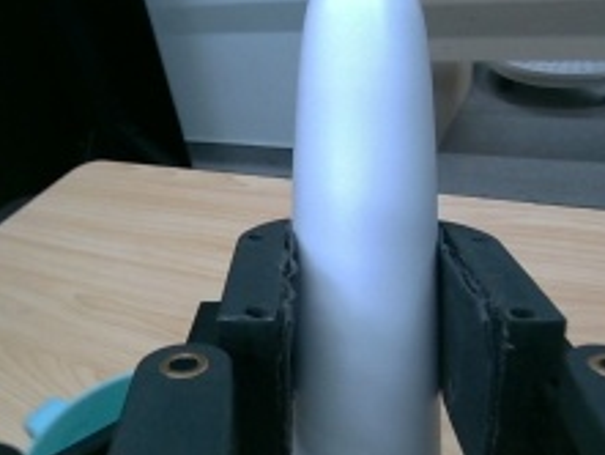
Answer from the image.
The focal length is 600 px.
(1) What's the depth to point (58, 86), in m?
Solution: 1.41 m
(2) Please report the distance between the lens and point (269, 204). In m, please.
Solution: 0.51 m
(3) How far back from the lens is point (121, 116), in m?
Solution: 1.51 m
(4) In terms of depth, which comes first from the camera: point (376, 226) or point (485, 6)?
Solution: point (376, 226)
